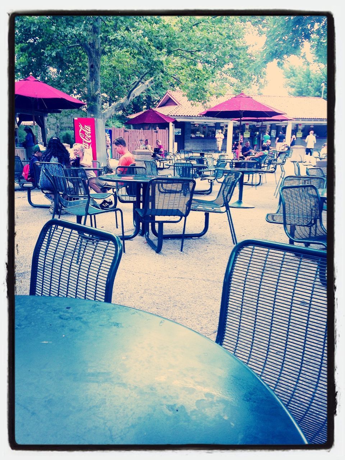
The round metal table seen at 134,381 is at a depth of one hundred fifteen centimetres.
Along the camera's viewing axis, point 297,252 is one hundred thirty-three centimetres out.
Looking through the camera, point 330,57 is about one hundred ten centimetres away.
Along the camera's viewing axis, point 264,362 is one hundred thirty-seven centimetres out.
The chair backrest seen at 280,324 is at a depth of one hundred thirty-five centimetres.
